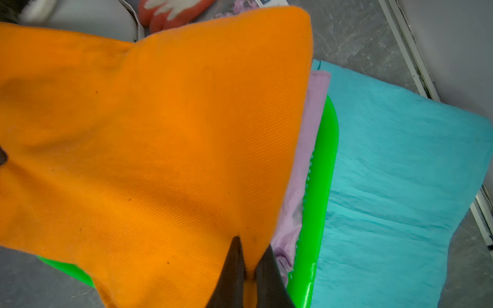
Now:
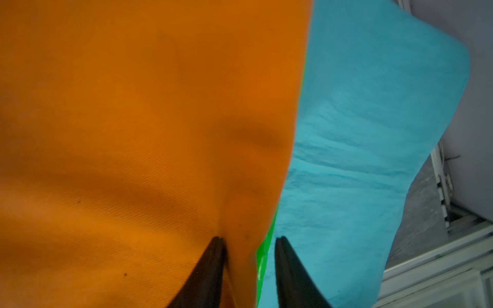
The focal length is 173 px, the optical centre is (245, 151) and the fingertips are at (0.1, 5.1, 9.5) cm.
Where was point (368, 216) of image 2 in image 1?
[407, 266]
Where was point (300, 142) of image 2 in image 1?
[337, 191]
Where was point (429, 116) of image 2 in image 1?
[457, 177]
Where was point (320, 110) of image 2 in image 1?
[352, 168]
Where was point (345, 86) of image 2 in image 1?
[373, 150]
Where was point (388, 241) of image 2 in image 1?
[433, 297]
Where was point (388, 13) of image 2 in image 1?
[405, 99]
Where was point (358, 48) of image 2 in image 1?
[382, 123]
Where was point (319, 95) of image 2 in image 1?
[351, 156]
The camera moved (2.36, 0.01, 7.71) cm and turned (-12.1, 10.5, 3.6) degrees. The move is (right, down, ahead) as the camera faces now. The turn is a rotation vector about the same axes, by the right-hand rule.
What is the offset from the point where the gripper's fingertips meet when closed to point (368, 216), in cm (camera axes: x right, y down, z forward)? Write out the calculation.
Match in image 1: (407, 266)
Lens distortion: small
With the camera's turn undone = (407, 266) rotated by (12.1, -10.5, -3.6) degrees = (349, 202)
Disparity in x = 349 - 368 = -19 px
Pixels from centre = 349 - 245 = 104 px
Depth = (focal length * move right - pixels from centre * move ahead) / disparity = (173 * 2.36 - 104 * 7.71) / (-19) = (408.28 - 801.84) / (-19) = -393.56 / (-19) = 20.7 cm
Right of the camera: about 14.8 cm
Down from the camera: about 7.3 cm
Offset = (right, down, depth) - fingertips = (14.8, 7.3, 20.7) - (0.1, 5.1, 9.5) = (14.7, 2.2, 11.2) cm
Is that point where the fingertips would close? no
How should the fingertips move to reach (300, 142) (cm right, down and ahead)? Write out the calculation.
Match in image 1: (337, 191)
Lens distortion: small
With the camera's turn undone = (337, 191) rotated by (12.1, -10.5, -3.6) degrees = (299, 148)
Disparity in y = 148 - 142 = 6 px, too small to triangulate
Estimated depth: about 17.6 cm
Right of the camera = (x - centre x) * depth / focal length = (300 - 245) * 17.6 / 173 = 5.6 cm
Down from the camera = (y - centre y) * depth / focal length = (142 - 151) * 17.6 / 173 = -0.9 cm
Offset = (right, down, depth) - fingertips = (5.6, -0.9, 17.6) - (0.1, 5.1, 9.5) = (5.5, -6.0, 8.1) cm
Is that point where the fingertips would close? no
